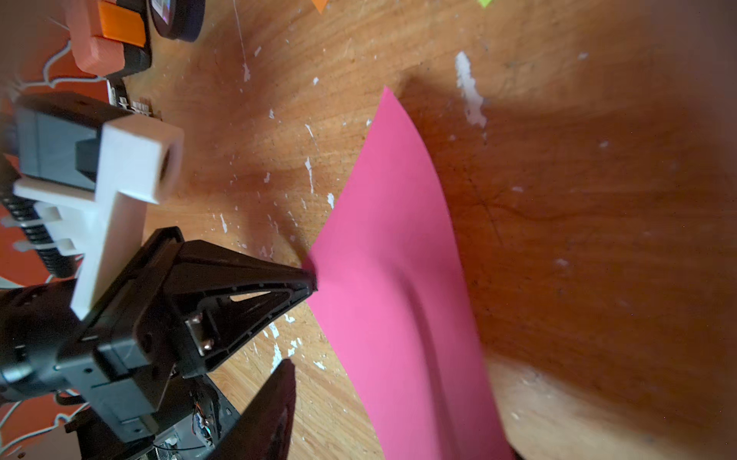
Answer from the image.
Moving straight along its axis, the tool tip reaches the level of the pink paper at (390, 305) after 42 millimeters.
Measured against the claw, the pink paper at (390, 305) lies right.
